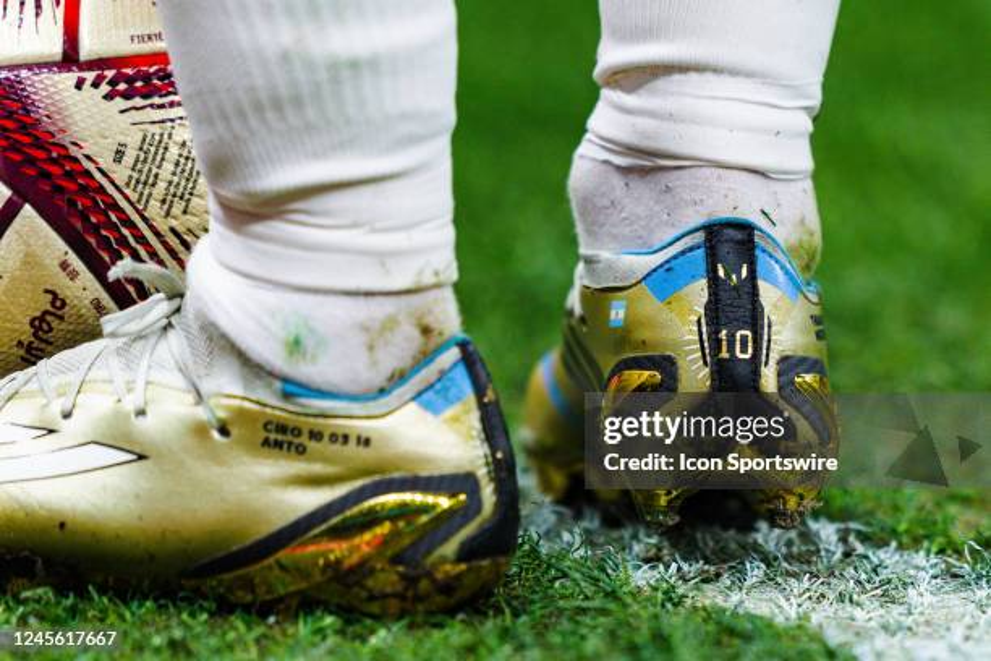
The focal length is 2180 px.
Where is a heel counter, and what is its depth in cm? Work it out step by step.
Position in the image: (502, 469)
Edge pixels: (468, 341), (499, 554)
Size in the image = sqrt((499 - 468)^2 + (554 - 341)^2) = 215 px
Actual size: about 6.9 cm
Depth = focal length * actual size / size in the image = 2180 * 6.9 / 215 = 70.0 cm
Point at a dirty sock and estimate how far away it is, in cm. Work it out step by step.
Position in the image: (324, 326)
Edge pixels: (195, 303), (438, 345)
Size in the image = sqrt((438 - 195)^2 + (345 - 303)^2) = 247 px
Actual size: about 7.8 cm
Depth = focal length * actual size / size in the image = 2180 * 7.8 / 247 = 68.8 cm
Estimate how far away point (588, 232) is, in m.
0.821
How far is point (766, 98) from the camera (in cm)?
77.1
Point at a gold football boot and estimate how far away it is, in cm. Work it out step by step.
Position in the image: (685, 349)
Edge pixels: (523, 426), (818, 300)
Size in the image = sqrt((818 - 523)^2 + (426 - 300)^2) = 321 px
Actual size: about 11.2 cm
Depth = focal length * actual size / size in the image = 2180 * 11.2 / 321 = 76.1 cm
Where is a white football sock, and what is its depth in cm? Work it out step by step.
Position in the image: (689, 204)
Edge pixels: (572, 198), (818, 214)
Size in the image = sqrt((818 - 572)^2 + (214 - 198)^2) = 247 px
Actual size: about 8.9 cm
Depth = focal length * actual size / size in the image = 2180 * 8.9 / 247 = 78.6 cm
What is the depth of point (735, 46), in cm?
76.2
